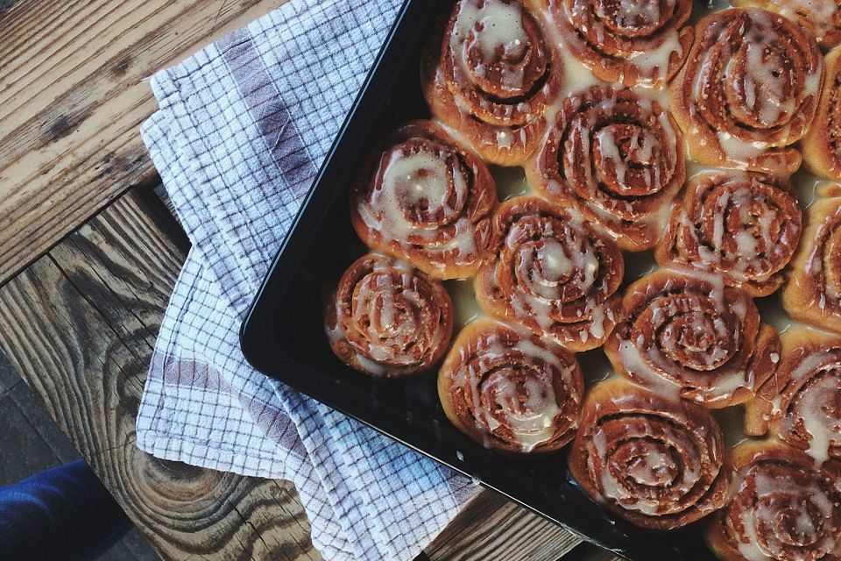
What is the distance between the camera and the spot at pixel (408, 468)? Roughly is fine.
564 mm from the camera.
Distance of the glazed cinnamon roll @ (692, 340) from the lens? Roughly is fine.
Roughly 513 mm.
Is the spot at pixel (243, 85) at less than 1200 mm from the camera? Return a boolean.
True
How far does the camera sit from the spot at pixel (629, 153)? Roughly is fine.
It's roughly 509 mm from the lens.
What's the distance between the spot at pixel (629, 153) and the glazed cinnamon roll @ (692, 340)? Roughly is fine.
That's roughly 99 mm.
